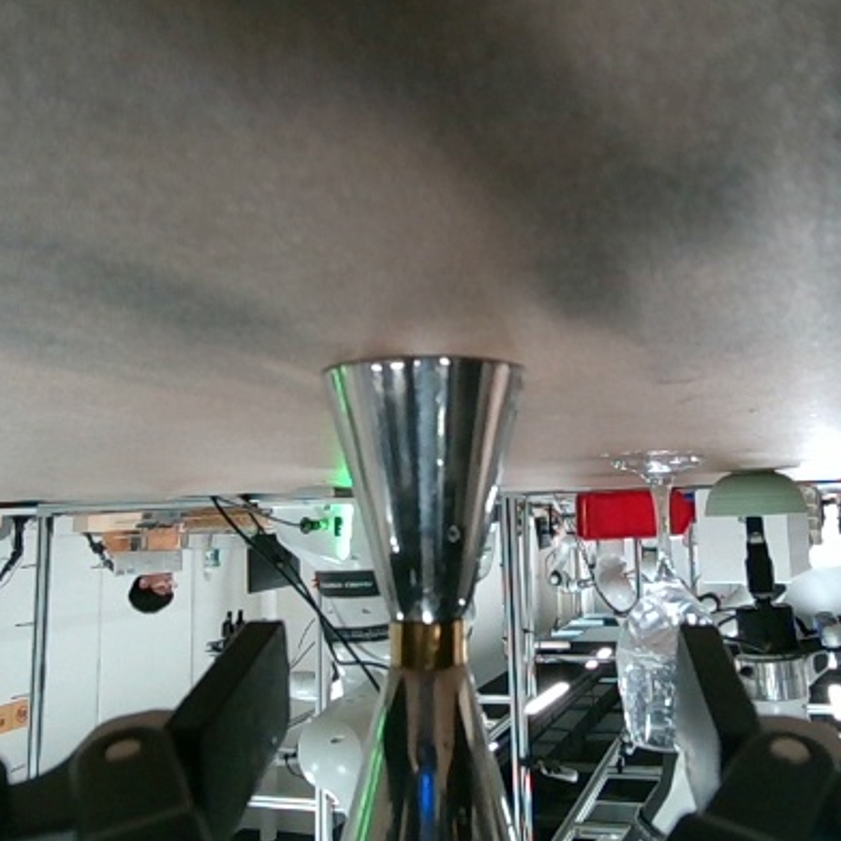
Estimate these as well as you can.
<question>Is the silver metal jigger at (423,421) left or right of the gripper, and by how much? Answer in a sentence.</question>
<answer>The sideways correction needed to align the end effector with the silver metal jigger at (423,421) is 0.4 inches to the left.</answer>
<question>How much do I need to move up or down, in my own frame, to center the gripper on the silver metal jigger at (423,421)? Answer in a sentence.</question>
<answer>Relative to where the jaws point in the wrist view, the silver metal jigger at (423,421) is 2.1 inches up.</answer>
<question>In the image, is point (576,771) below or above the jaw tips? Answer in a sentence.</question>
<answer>Point (576,771) appears below the jaw tips in the image.</answer>
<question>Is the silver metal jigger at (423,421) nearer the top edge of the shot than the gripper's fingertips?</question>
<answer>Yes.</answer>
